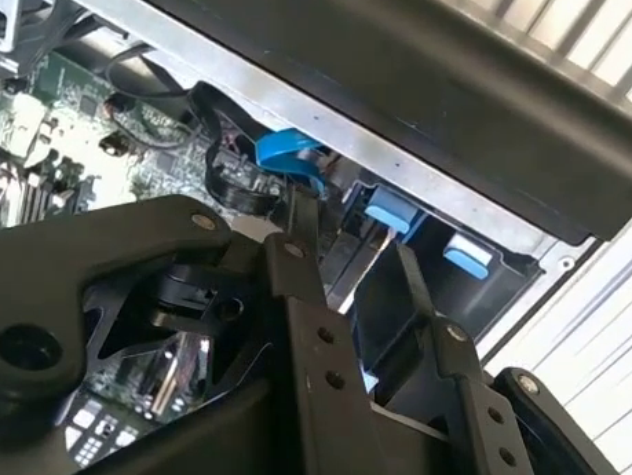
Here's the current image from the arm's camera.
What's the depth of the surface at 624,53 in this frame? 28.0 cm.
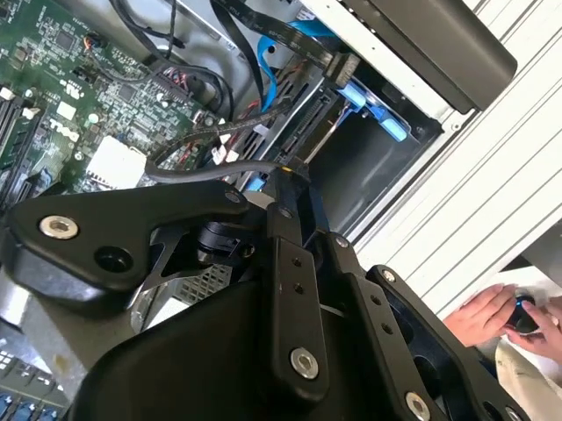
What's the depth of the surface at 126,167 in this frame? 32.7 cm.
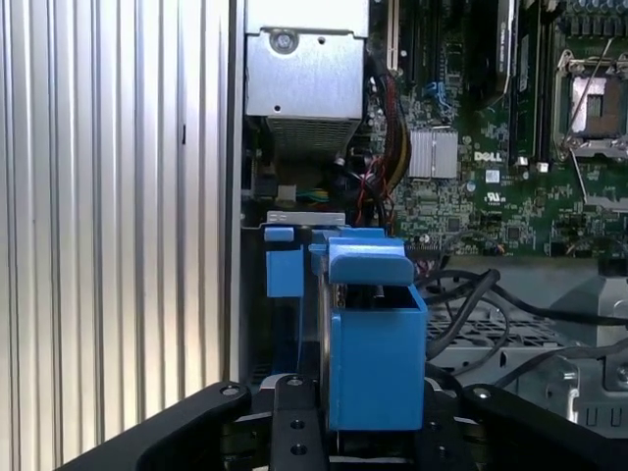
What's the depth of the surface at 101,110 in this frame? 36.0 cm.
